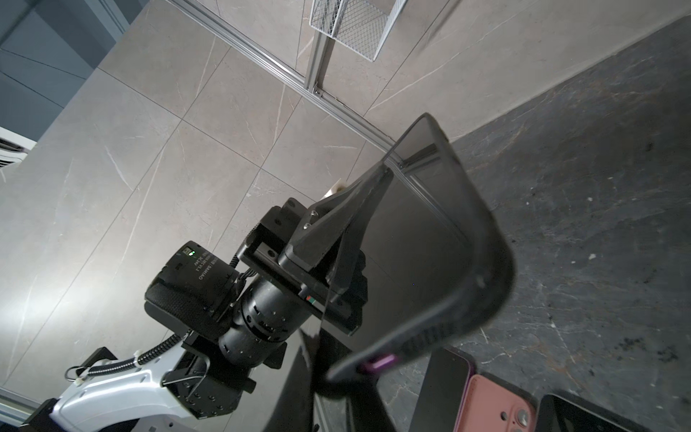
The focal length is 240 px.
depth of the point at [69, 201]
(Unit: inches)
24.4 in
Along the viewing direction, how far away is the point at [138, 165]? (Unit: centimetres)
66.2 cm
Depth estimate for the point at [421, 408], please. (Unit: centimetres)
34.1 cm
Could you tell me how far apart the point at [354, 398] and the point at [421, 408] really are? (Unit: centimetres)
36.6 cm
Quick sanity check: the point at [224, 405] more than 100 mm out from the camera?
yes
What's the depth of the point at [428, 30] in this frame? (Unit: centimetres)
46.6 cm
